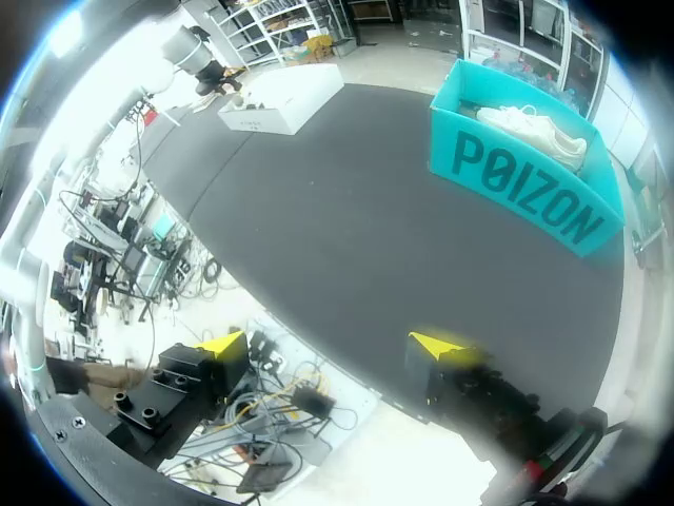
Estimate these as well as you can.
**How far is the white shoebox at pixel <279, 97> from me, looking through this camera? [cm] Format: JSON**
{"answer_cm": 58.4}

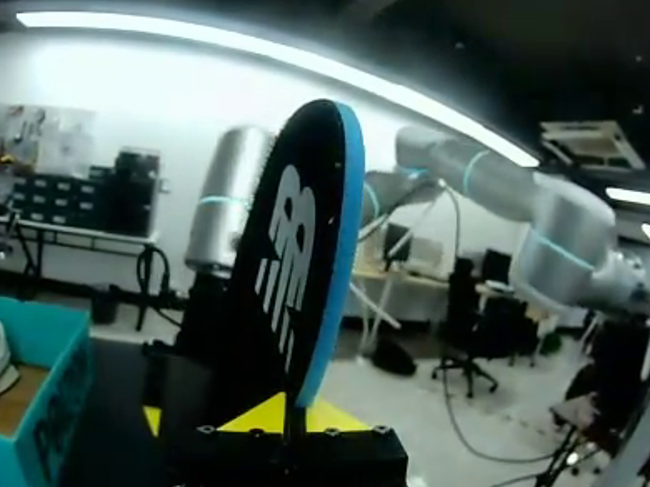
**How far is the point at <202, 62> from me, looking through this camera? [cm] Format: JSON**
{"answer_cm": 273.6}

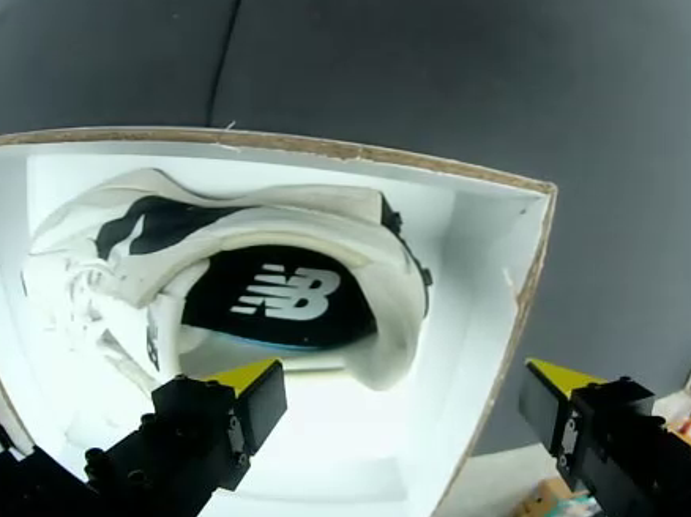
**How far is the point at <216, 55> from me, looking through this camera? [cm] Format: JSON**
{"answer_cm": 17.8}

